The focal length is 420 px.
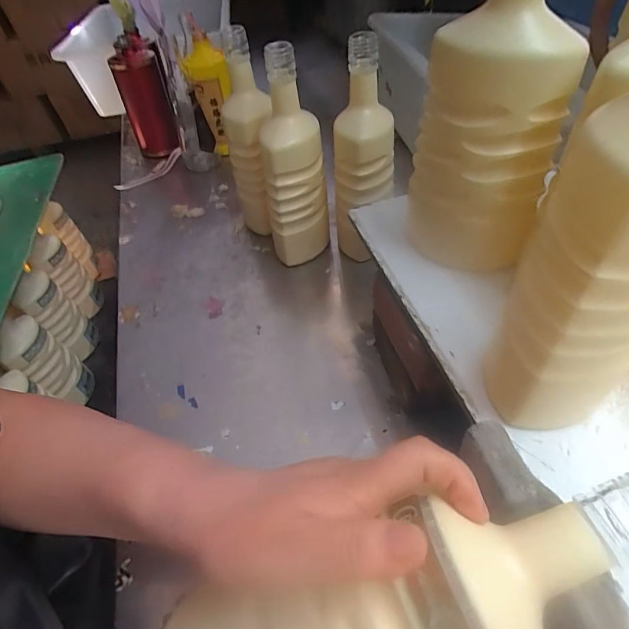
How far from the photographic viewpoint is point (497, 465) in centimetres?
22.8

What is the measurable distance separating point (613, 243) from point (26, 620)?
353 millimetres

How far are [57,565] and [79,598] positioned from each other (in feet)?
0.106

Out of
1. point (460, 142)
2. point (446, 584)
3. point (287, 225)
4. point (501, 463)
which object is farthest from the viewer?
point (287, 225)

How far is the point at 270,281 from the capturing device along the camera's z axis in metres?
0.566

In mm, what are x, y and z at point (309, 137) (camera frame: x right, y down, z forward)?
(-6, -201, 481)

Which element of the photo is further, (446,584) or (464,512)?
(464,512)

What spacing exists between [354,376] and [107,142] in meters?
1.529

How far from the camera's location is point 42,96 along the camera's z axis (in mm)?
1529

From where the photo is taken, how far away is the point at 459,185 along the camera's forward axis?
0.333m

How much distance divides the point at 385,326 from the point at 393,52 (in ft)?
1.466

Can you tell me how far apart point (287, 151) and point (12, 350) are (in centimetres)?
48.4

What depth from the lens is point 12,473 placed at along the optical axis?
0.855 ft

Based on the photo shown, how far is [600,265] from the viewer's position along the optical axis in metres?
0.183

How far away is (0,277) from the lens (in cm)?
58.2

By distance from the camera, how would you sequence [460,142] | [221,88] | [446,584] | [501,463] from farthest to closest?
[221,88] → [460,142] → [501,463] → [446,584]

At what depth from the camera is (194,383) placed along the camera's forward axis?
1.525ft

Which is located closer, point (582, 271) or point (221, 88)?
point (582, 271)

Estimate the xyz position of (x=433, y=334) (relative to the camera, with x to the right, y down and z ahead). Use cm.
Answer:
(9.4, 1.6, 33.6)

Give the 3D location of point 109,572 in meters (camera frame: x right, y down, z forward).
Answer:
(-0.169, 0.213, 0.348)

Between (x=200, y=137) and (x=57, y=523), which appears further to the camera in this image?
(x=200, y=137)

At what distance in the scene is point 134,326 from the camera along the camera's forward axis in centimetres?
52.5

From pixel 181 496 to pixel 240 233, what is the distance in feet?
1.580
